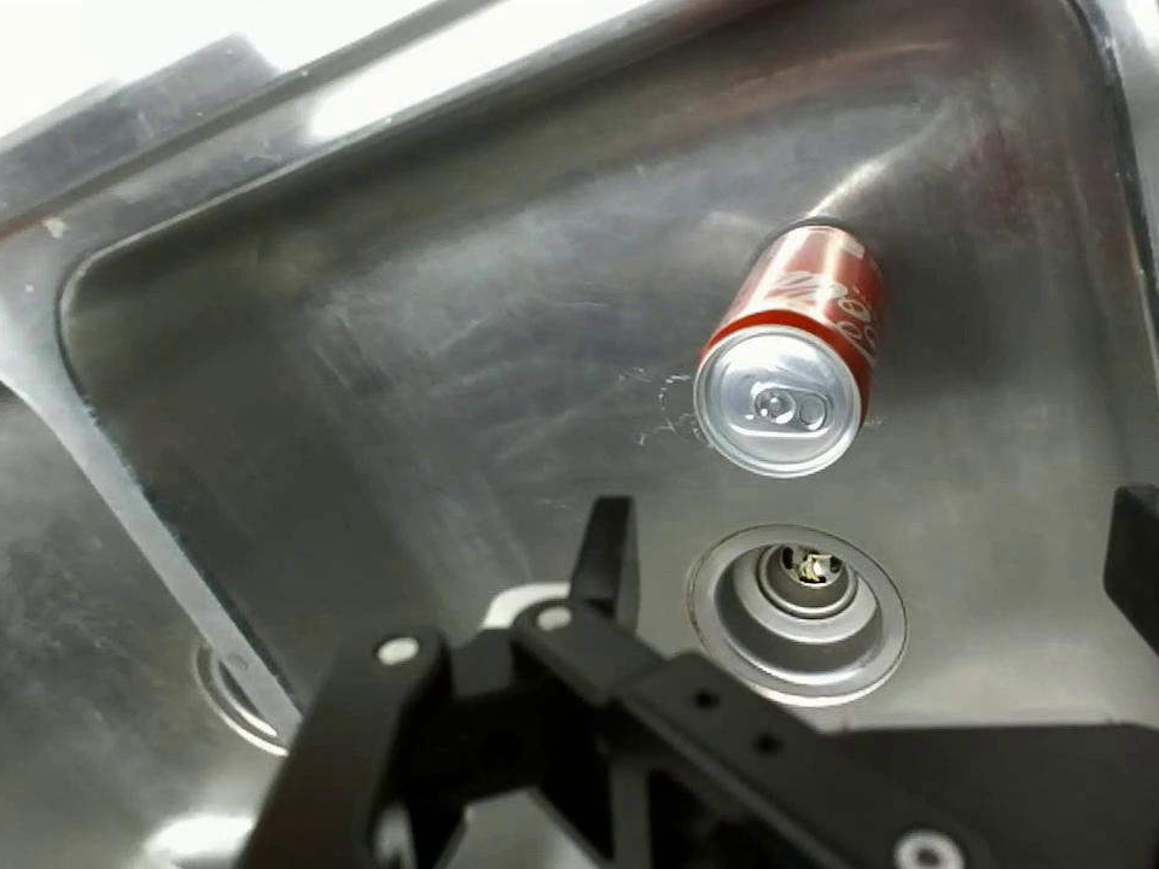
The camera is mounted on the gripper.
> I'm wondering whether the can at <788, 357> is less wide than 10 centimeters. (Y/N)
Y
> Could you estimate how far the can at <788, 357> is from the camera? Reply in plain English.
In this image, the depth of the can at <788, 357> is roughly 27.1 centimeters.
